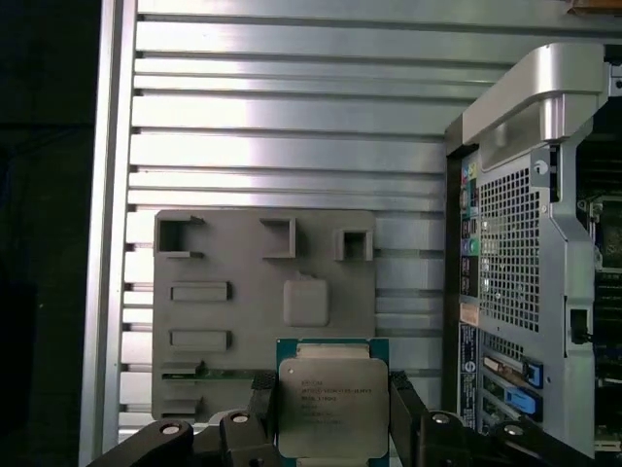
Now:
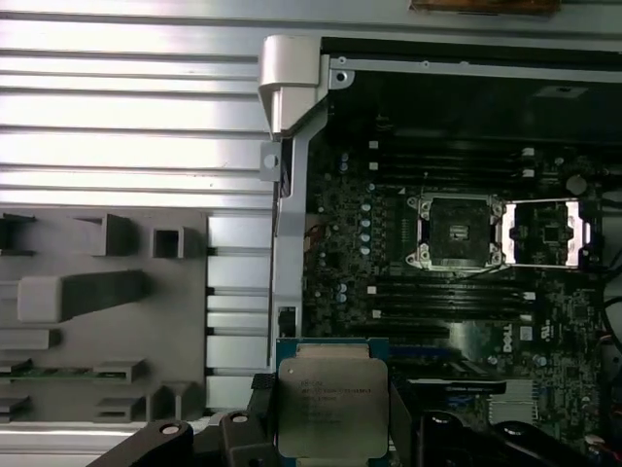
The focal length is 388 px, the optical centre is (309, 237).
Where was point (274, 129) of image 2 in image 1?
[546, 136]
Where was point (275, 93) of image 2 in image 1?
[547, 100]
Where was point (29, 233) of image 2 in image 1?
[197, 235]
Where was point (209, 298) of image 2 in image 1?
[378, 300]
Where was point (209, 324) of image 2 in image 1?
[378, 326]
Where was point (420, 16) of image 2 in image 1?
[578, 19]
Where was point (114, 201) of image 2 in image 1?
[279, 203]
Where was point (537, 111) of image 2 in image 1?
out of view
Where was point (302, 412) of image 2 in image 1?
moved
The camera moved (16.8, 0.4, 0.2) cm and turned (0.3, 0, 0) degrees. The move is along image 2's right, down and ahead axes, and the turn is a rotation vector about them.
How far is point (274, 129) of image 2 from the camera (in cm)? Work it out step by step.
Match in image 1: (546, 136)
Lens distortion: small
Corrected for the turn = (546, 136) rotated by (-0.3, 0, 0) degrees = (546, 138)
Disparity in x = 546 - 274 = 272 px
Pixels from centre = 546 - 309 = 237 px
Depth = (focal length * move right - pixels from centre * move ahead) / disparity = (388 * 16.8 - 237 * 0.2) / 272 = (6518.4 - 47.4) / 272 = 6471 / 272 = 23.8 cm
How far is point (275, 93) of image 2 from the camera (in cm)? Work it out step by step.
Match in image 1: (547, 100)
Lens distortion: small
Corrected for the turn = (547, 100) rotated by (-0.3, 0, 0) degrees = (547, 102)
Disparity in x = 547 - 275 = 272 px
Pixels from centre = 547 - 309 = 238 px
Depth = (focal length * move right - pixels from centre * move ahead) / disparity = (388 * 16.8 - 238 * 0.2) / 272 = (6518.4 - 47.6) / 272 = 6470.8 / 272 = 23.8 cm
